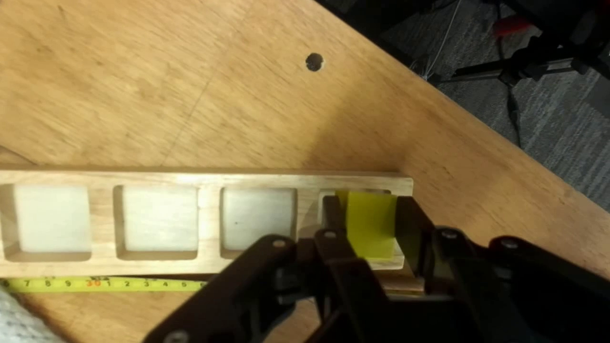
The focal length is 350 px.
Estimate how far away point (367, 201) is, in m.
0.16
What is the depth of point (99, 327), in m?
0.19
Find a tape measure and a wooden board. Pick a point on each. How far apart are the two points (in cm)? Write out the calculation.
Tape measure: at (73, 284), depth ≈ 18.4 cm
Wooden board: at (94, 223), depth ≈ 17.0 cm
Gap across the image ≈ 3.9 cm
Depth gap = 18.4 - 17.0 = 1.4 cm
Straight-line distance = √(gap across the image² + depth gap²) = √(3.9² + 1.4²) = 4.1 cm
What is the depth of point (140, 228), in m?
0.18
